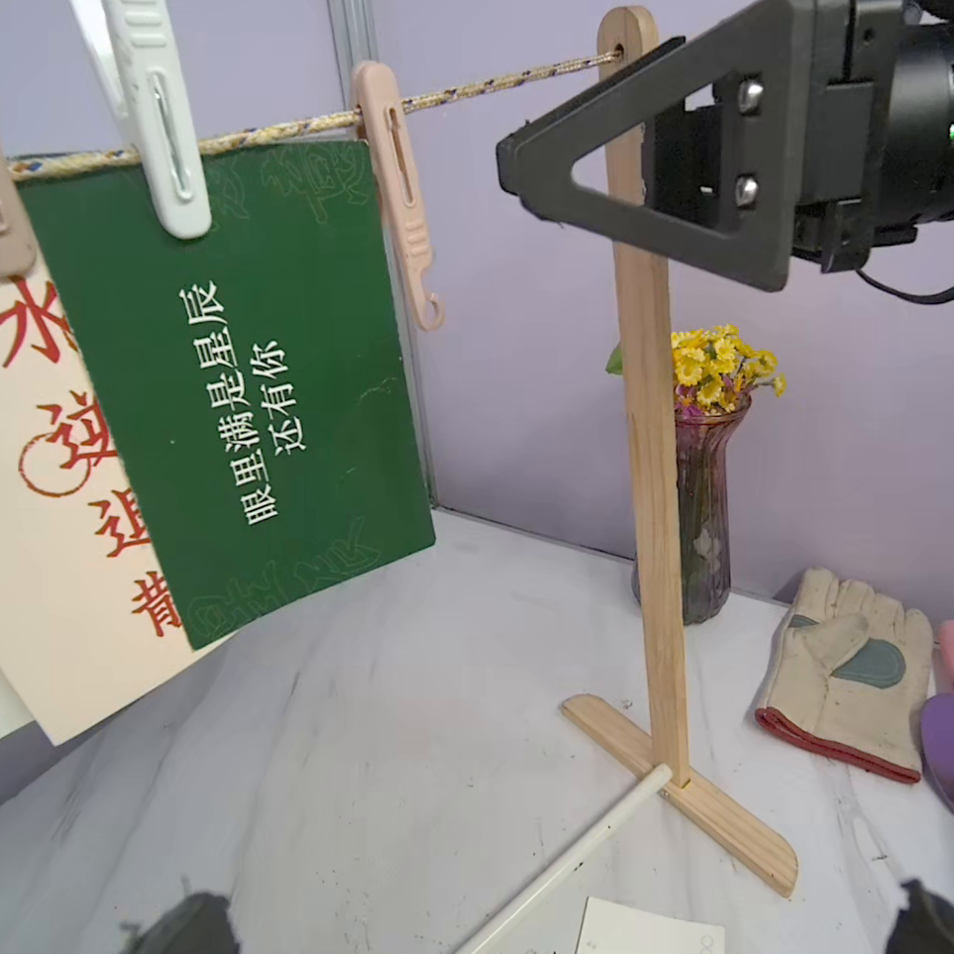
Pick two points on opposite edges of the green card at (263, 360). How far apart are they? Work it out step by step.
Real span ≈ 9.5 cm
Edges: (106, 417), (393, 314)
Span in the image = √((393 − 106)² + (417 − 314)²) = 305 px
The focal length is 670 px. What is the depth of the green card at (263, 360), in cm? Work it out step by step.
Depth = focal length × real span ÷ span in the image = 670 × 9.5 ÷ 305 = 20.9 cm
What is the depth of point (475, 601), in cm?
72.4
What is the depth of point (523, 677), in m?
0.63
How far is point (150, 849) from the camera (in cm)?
49.1
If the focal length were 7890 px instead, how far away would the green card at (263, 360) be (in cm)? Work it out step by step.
Depth = focal length × real span ÷ span in the image = 7890 × 9.5 ÷ 305 = 245.8 cm
